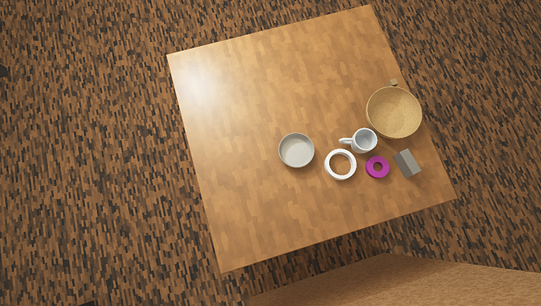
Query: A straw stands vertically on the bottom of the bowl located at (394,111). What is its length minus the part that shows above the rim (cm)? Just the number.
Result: 5.6
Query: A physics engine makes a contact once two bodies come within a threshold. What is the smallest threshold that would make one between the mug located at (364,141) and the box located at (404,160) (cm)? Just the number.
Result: 7.4
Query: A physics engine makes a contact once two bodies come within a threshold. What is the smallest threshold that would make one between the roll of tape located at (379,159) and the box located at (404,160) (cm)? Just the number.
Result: 3.1
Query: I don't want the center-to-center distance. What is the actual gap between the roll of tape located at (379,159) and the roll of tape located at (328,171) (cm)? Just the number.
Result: 3.5
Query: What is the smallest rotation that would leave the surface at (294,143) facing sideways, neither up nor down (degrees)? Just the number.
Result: 90
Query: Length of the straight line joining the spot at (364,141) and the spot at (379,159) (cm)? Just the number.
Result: 7.5
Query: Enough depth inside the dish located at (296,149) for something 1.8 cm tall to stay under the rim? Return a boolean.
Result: true
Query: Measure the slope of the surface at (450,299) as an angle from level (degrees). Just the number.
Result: 90
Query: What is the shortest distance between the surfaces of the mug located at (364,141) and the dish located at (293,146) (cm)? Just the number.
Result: 8.3
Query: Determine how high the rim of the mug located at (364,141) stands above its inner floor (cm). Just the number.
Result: 5.2
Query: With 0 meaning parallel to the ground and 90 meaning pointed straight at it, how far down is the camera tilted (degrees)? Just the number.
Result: 75
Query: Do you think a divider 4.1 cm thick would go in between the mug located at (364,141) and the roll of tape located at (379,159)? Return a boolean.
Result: false
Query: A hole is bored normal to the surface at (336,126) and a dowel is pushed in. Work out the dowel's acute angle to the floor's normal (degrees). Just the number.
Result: 0
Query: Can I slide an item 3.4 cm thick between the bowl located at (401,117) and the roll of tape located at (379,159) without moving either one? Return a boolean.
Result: true
